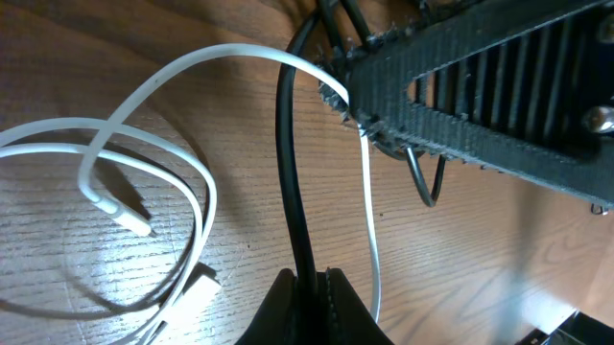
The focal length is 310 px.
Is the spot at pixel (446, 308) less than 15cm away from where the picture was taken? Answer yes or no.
No.

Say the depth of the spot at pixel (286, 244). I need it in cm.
17.2

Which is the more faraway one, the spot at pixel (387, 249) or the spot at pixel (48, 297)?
spot at pixel (387, 249)

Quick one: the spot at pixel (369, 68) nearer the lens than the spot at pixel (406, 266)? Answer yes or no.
Yes.

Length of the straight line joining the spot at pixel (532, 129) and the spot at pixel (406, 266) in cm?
18.7

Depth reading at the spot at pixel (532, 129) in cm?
8.6

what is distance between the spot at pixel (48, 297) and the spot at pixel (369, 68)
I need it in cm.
13.8

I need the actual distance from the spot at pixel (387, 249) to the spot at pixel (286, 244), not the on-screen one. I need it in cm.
9.1

